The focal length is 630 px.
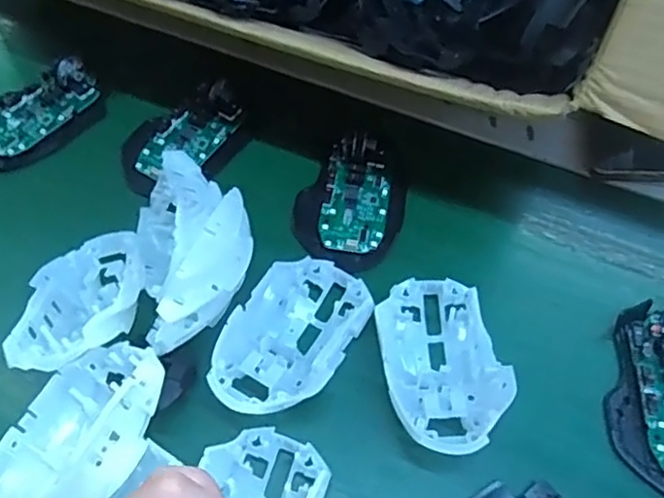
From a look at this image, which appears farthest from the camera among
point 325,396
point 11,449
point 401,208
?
point 401,208

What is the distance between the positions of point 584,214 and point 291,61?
26.4 cm

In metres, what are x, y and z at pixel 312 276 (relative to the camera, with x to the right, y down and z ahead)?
(-0.013, 0.018, 0.406)

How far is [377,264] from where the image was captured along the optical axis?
1.398 feet

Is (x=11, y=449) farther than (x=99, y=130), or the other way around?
(x=99, y=130)

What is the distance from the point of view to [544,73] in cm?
34.7

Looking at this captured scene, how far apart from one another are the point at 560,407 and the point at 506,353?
0.148ft

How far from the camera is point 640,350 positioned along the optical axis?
38.3 cm

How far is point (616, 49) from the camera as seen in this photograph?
1.019 ft

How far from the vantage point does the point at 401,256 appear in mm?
433

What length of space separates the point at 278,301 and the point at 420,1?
0.20 meters

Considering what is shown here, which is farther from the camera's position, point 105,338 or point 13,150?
point 13,150

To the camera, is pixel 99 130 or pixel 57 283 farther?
pixel 99 130

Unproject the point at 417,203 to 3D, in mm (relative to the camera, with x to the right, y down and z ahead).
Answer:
(61, -32, 451)

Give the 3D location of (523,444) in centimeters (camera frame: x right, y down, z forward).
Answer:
(11.4, 11.7, 37.3)

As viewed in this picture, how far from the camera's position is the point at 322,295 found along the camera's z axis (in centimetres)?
40.5

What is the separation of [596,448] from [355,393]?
143mm

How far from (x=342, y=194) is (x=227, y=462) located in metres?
0.20

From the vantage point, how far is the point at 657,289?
1.378 feet

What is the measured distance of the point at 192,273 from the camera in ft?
1.12

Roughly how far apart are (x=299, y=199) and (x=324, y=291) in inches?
3.06

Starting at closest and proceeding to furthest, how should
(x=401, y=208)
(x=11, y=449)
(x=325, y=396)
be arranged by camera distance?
(x=11, y=449), (x=325, y=396), (x=401, y=208)

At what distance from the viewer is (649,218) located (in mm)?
455
